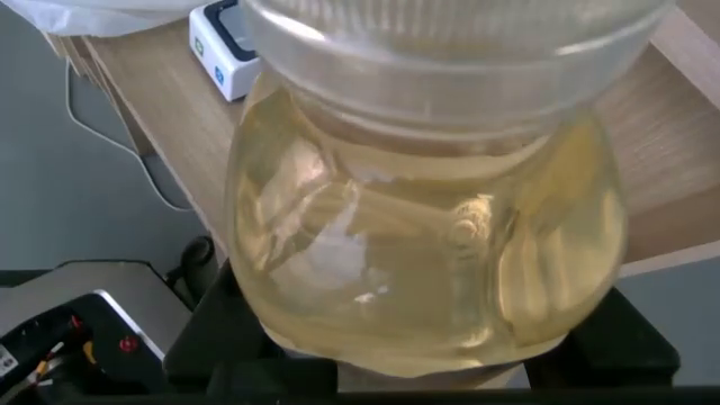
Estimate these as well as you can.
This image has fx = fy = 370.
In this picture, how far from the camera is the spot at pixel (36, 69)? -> 1153mm or so.
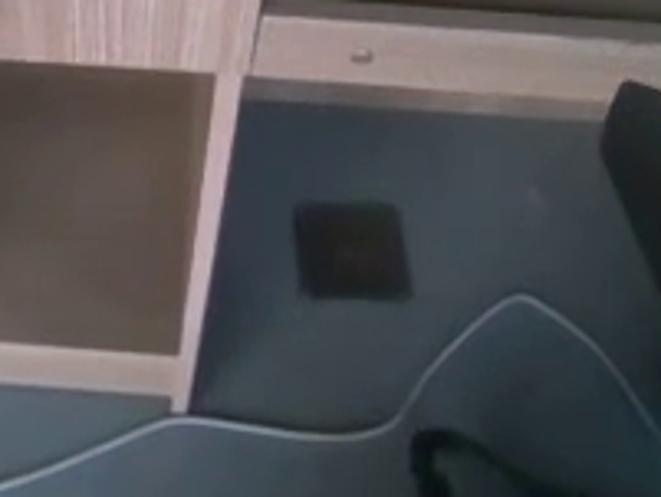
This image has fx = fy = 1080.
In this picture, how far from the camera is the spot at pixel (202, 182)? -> 734mm or so.
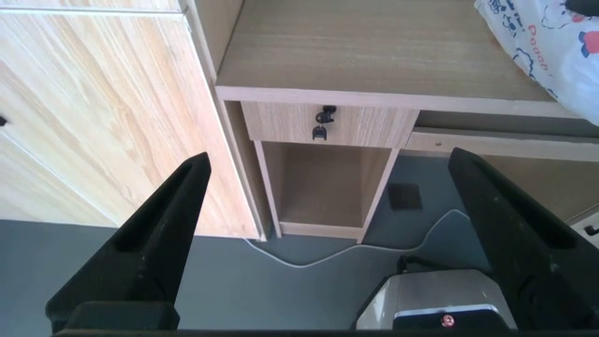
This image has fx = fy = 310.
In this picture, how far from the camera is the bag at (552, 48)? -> 401mm or so.
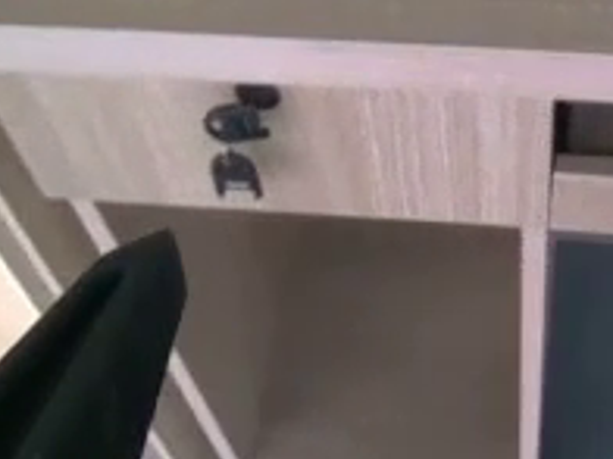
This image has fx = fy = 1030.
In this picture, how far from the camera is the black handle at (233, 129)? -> 528mm or so.
